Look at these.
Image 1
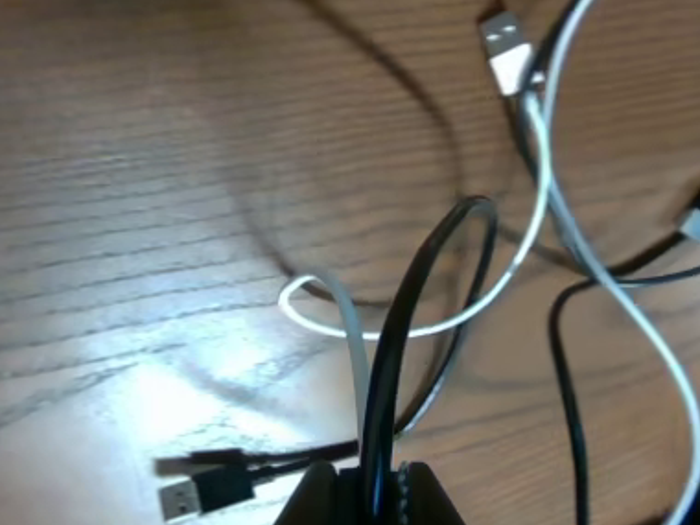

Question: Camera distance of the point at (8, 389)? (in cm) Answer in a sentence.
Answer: The range from the camera to the point at (8, 389) is 19.1 centimeters.

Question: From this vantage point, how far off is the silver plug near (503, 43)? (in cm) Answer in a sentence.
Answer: The camera is separated from the silver plug near (503, 43) by 21.5 centimeters.

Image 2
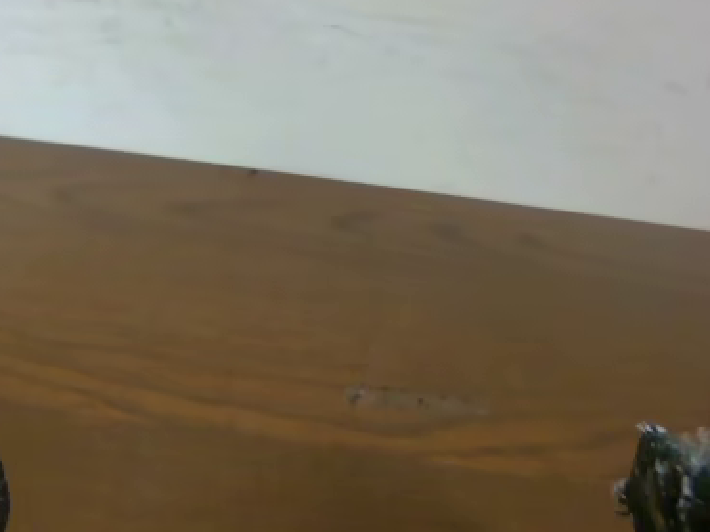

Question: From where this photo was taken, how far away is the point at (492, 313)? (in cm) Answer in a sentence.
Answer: The camera depth at the point at (492, 313) is 44.9 centimeters.

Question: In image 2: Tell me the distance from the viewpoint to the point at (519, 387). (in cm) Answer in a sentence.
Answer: Measured from the camera, the point at (519, 387) is 38.3 centimeters away.

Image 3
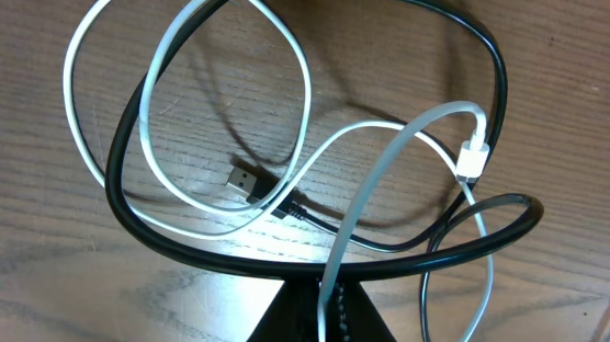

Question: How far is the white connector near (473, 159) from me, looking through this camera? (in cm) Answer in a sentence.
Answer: From where the picture was taken, the white connector near (473, 159) is about 17.6 centimeters away.

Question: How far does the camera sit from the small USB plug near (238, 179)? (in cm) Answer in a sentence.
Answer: In this image, the depth of the small USB plug near (238, 179) is roughly 18.0 centimeters.

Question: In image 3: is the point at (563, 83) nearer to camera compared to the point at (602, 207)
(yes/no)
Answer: Yes.

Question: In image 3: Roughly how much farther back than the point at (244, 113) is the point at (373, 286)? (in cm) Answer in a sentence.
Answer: Behind the point at (244, 113), at a greater camera distance, sits the point at (373, 286), by 4.2 centimeters.

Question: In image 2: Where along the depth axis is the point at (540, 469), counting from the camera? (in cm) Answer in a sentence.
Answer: The range from the camera to the point at (540, 469) is 32.8 centimeters.

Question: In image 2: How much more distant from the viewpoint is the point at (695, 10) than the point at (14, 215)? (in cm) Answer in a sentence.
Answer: Measured from the camera, the point at (695, 10) sits behind the point at (14, 215) by 7.5 centimeters.

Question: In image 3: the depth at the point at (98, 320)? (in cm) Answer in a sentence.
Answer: Seen from the camera, the point at (98, 320) lies at a depth of 21.0 centimeters.

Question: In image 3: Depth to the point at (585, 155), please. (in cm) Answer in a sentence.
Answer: In camera coordinates, the point at (585, 155) has a depth of 19.0 centimeters.

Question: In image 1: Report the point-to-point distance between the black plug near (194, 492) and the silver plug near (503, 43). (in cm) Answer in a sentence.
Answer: The vector from the black plug near (194, 492) to the silver plug near (503, 43) has a length of 20.2 centimeters.

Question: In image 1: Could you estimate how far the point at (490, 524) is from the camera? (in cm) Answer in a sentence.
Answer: From the look of it, the point at (490, 524) is 29.9 centimeters from the camera.

